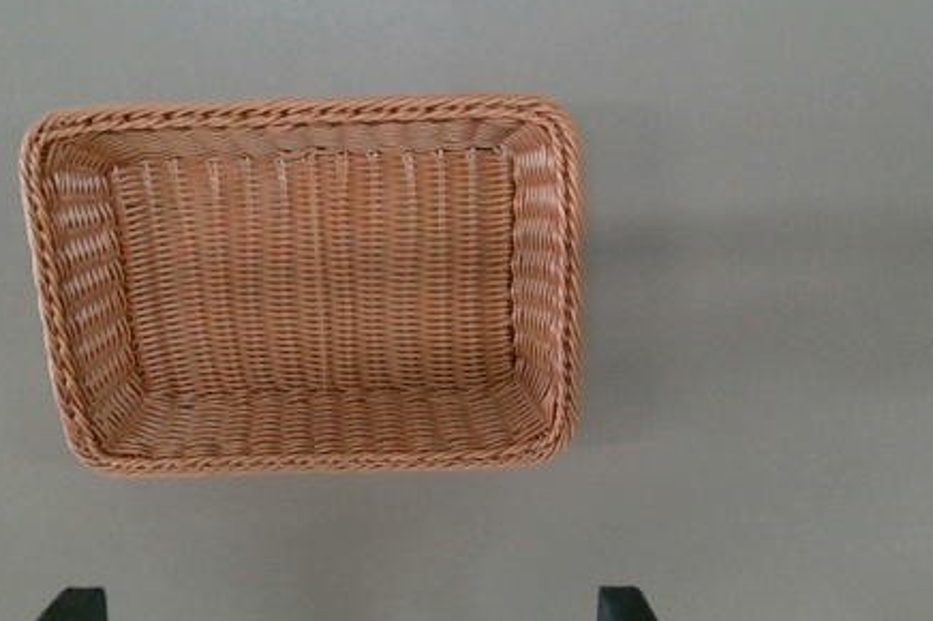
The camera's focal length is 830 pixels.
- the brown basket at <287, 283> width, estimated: 243mm
